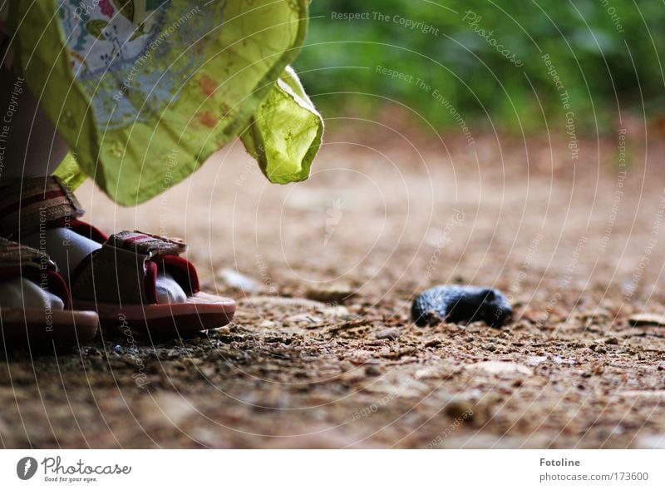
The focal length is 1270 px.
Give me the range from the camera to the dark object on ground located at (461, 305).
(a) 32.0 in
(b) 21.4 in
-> a
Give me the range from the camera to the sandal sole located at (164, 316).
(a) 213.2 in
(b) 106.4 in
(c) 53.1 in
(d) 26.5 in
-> d
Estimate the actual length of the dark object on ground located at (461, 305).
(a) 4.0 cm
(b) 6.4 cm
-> b
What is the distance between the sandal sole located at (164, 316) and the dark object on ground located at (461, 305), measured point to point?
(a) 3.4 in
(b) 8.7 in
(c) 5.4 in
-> b
